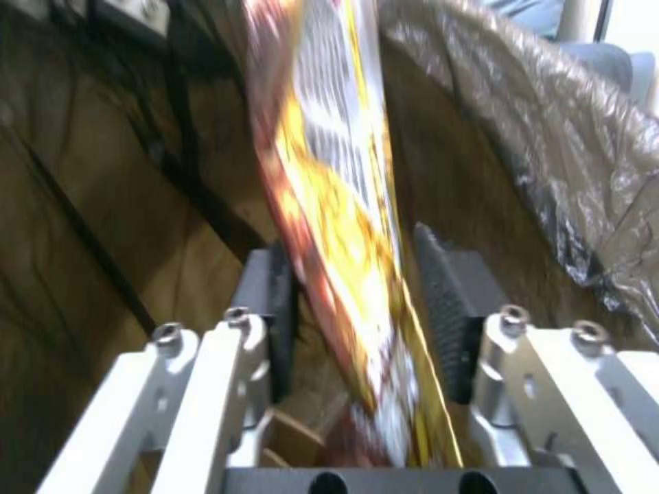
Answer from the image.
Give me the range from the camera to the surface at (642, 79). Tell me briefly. Maybe 68.7 cm.
